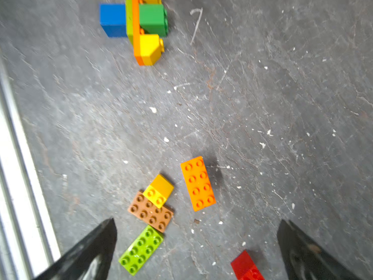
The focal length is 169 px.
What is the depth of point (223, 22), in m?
0.309
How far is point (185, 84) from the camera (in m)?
0.292
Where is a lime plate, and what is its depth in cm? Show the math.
Pixel: (141, 249)
Edges: (132, 242), (149, 257)
Apparent span = √((149 - 132)² + (257 - 242)²) = 23 px
Real span ≈ 3.3 cm
Distance = focal length × real span / apparent span = 169 × 3.3 / 23 = 24.2 cm
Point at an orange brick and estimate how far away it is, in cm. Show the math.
Pixel: (197, 183)
Edges: (187, 187), (209, 180)
Apparent span = √((209 - 187)² + (187 - 180)²) = 23 px
Real span ≈ 3.3 cm
Distance = focal length × real span / apparent span = 169 × 3.3 / 23 = 24.2 cm
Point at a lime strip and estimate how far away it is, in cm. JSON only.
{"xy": [129, 14], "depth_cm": 25.9}
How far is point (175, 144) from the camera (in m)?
0.282
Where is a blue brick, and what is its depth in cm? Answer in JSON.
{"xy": [111, 19], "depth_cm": 25.6}
